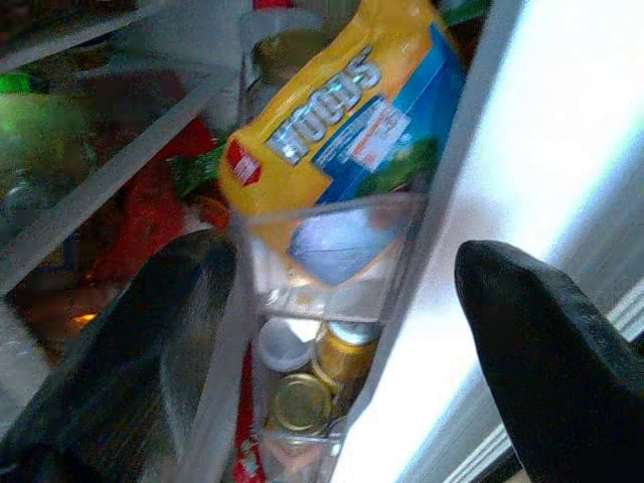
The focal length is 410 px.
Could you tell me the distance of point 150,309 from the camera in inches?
2.54

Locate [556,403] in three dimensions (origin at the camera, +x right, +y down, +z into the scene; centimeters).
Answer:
(3.8, 2.7, 6.5)

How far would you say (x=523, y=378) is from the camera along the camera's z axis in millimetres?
73

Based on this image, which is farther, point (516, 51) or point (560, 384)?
point (516, 51)

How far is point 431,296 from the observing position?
0.137 meters

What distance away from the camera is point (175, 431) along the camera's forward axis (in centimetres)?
6.8

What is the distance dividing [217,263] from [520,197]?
0.278ft

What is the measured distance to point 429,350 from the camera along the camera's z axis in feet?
0.566

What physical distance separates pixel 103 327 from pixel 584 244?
0.453 ft

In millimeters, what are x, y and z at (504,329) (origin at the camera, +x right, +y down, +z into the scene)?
(36, 18, 79)

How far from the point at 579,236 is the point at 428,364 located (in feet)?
0.277

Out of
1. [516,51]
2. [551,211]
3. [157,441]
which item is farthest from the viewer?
[551,211]

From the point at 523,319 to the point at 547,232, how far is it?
0.063 metres

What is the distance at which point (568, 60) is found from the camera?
3.71 inches

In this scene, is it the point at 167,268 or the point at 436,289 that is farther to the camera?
the point at 436,289

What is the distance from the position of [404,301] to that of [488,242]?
0.192 ft

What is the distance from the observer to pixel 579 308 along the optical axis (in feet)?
0.217

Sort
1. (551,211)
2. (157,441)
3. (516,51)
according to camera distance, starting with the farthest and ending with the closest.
(551,211) → (516,51) → (157,441)

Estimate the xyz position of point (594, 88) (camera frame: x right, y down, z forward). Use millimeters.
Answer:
(68, -37, 101)

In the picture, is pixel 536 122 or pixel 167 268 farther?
pixel 536 122

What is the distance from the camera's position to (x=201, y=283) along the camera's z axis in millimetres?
73

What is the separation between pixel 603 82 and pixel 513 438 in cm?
8.7

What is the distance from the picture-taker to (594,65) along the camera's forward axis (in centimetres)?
9.7
